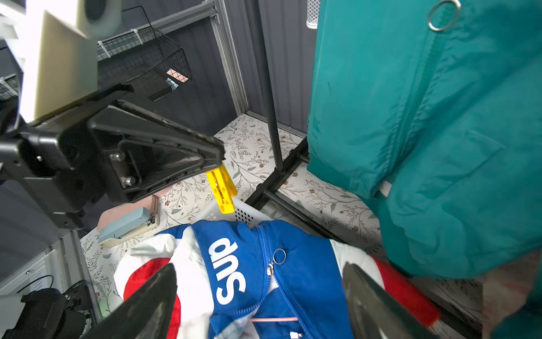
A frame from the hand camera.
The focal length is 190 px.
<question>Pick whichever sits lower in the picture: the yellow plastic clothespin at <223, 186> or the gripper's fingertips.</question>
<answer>the gripper's fingertips</answer>
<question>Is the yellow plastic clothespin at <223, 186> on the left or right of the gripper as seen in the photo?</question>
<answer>left</answer>
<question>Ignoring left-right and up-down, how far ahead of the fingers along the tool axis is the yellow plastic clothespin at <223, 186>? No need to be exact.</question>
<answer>3 inches</answer>
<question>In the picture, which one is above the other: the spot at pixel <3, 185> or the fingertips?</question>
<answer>the spot at pixel <3, 185></answer>
